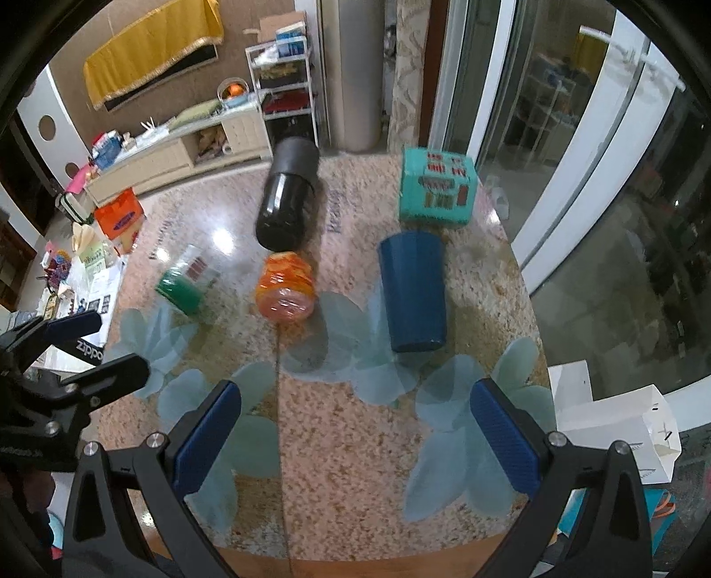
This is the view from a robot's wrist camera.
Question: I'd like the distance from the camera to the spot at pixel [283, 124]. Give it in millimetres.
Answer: 1460

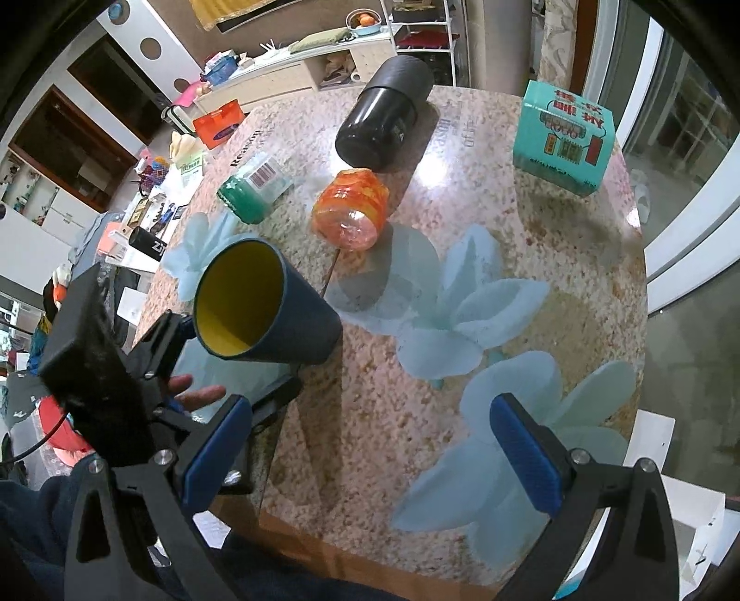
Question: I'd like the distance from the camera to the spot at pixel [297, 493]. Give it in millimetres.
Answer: 225

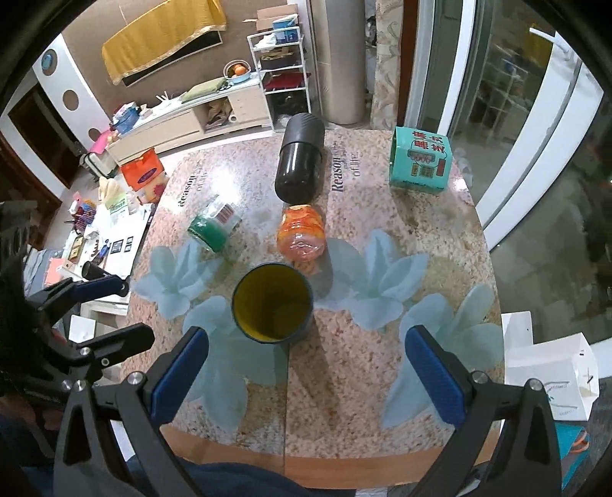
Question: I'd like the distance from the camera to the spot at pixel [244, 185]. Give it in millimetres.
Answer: 424

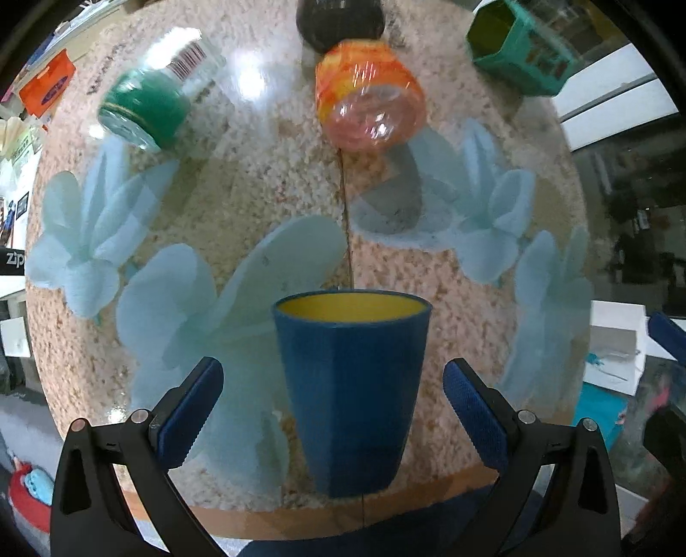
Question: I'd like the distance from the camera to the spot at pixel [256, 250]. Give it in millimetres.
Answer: 157

